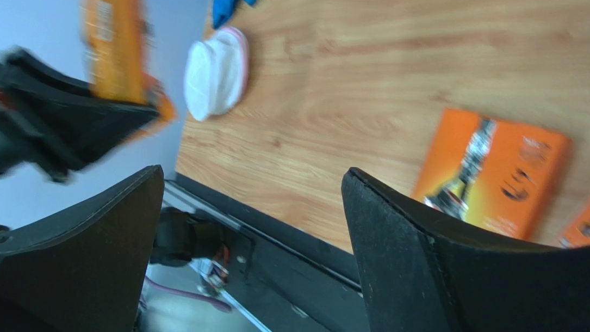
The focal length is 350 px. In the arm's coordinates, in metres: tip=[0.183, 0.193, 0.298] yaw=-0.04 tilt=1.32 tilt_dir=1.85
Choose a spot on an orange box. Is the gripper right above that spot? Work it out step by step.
Orange box: pixel (494, 165)
Spot straight below the gripper: (484, 206)
Error right in the image: about 0.015 m
Error up in the image: about 0.036 m
Image right, in the arm's axes = (cos(yaw), sin(yaw)) = (cos(-0.04), sin(-0.04)) = (0.999, -0.040)
Image up, in the arm's axes = (-sin(yaw), cos(yaw)) = (0.040, 0.999)
Move = error right * image right + error up * image up = 0.015 * (0.999, -0.040) + 0.036 * (0.040, 0.999) = (0.016, 0.035) m
Goal = tip + move = (0.183, 0.193) + (0.016, 0.035) = (0.199, 0.228) m
Length of the move = sqrt(0.016^2 + 0.035^2) = 0.038 m
Lined up (within 0.02 m)? 0.038 >= 0.02, so no
